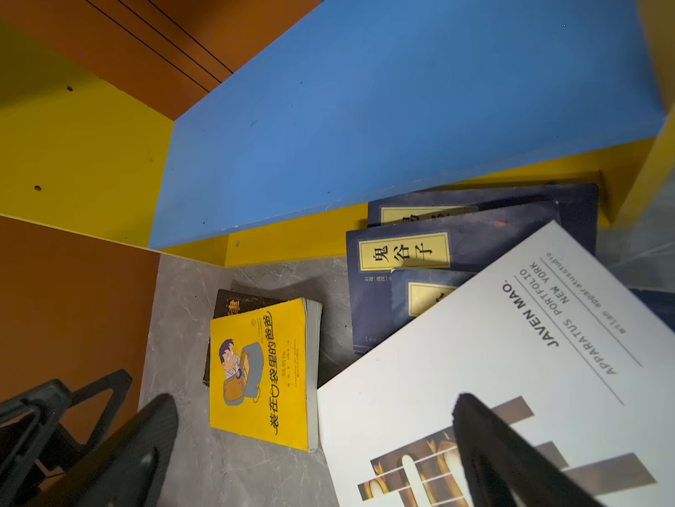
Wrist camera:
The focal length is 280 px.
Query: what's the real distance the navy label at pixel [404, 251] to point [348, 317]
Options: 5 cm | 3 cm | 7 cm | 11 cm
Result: 11 cm
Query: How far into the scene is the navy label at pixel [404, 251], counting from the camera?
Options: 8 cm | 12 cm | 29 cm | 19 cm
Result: 29 cm
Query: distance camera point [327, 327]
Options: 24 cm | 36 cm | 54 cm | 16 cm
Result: 36 cm
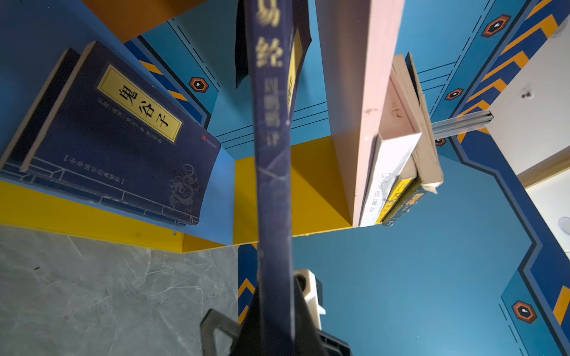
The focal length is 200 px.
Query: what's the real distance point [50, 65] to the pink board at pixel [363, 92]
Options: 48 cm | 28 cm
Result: 28 cm
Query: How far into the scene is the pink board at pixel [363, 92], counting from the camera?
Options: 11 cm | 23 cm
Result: 11 cm
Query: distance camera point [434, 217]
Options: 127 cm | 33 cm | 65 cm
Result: 65 cm
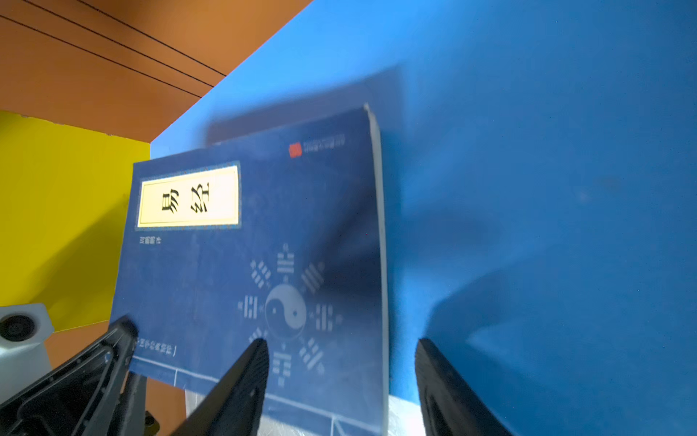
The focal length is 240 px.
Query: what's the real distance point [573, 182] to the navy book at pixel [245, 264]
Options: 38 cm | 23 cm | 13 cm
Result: 13 cm
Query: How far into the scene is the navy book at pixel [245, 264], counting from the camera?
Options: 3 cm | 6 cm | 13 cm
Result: 13 cm
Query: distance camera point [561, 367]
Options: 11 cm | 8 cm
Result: 8 cm
